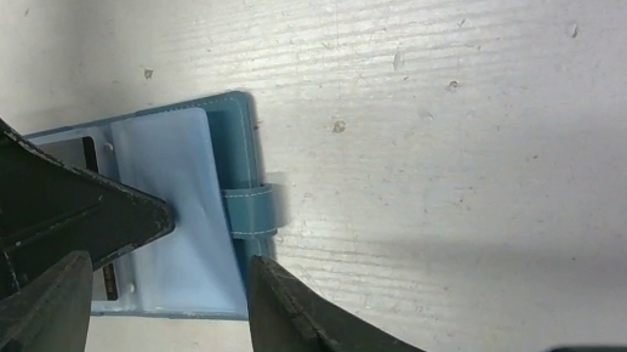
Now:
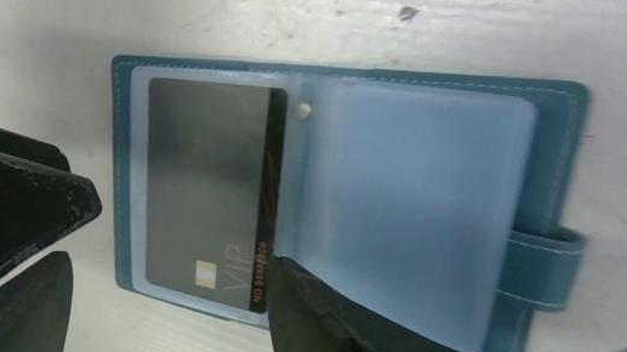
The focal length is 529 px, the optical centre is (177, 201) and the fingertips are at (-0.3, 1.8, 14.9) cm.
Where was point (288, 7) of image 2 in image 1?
[87, 86]
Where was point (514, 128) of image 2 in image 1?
[199, 125]
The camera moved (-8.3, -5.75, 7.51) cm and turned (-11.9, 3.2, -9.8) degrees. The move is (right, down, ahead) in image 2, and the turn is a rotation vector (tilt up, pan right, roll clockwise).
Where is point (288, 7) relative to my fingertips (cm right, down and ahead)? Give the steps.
Same point in image 1: (87, 86)
Lens distortion: small
Corrected for the turn = (87, 86) rotated by (11.9, -3.2, 9.8) degrees = (81, -56)
Disparity in x = 81 − 288 = -207 px
Pixels from centre = 81 − 177 = -96 px
Depth = (focal length × move right − pixels from centre × move ahead) ÷ disparity = (529 × (-8.3) − (-96) × 7.51) ÷ (-207) = (-4390.7 − (-720.96)) ÷ (-207) = -3669.74 ÷ (-207) = 17.7 cm
Right of the camera = (x − centre x) × depth ÷ focal length = (288 − 177) × 17.7 ÷ 529 = 3.7 cm
Down from the camera = (y − centre y) × depth ÷ focal length = (7 − 201) × 17.7 ÷ 529 = -6.5 cm
Offset = (right, down, depth) − fingertips = (3.7, -6.5, 17.7) − (-0.3, 1.8, 14.9) = (4.0, -8.3, 2.8) cm
Between the fingers? no
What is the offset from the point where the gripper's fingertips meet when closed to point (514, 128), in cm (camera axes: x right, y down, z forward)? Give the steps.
Same point in image 1: (199, 125)
Lens distortion: small
Corrected for the turn = (199, 125) rotated by (11.9, -3.2, 9.8) degrees = (193, 11)
Disparity in x = 193 − 514 = -321 px
Pixels from centre = 193 − 177 = 16 px
Depth = (focal length × move right − pixels from centre × move ahead) ÷ disparity = (529 × (-8.3) − 16 × 7.51) ÷ (-321) = (-4390.7 − 120.16) ÷ (-321) = -4510.86 ÷ (-321) = 14.1 cm
Right of the camera = (x − centre x) × depth ÷ focal length = (514 − 177) × 14.1 ÷ 529 = 9.0 cm
Down from the camera = (y − centre y) × depth ÷ focal length = (128 − 201) × 14.1 ÷ 529 = -1.9 cm
Offset = (right, down, depth) − fingertips = (9.0, -1.9, 14.1) − (-0.3, 1.8, 14.9) = (9.3, -3.7, -0.8) cm
Between the fingers? no
